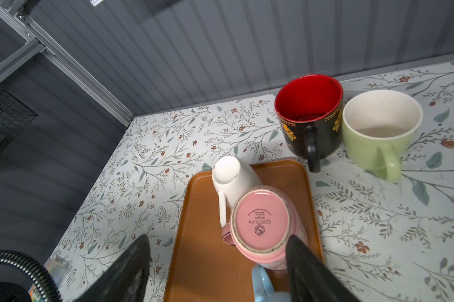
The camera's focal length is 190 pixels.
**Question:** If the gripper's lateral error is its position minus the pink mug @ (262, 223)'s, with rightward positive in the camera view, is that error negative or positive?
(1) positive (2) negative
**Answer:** 2

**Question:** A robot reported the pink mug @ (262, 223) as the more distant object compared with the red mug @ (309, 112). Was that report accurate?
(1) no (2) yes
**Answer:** 1

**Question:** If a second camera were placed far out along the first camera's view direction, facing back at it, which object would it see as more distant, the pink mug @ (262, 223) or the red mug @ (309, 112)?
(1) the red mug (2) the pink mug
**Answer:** 2

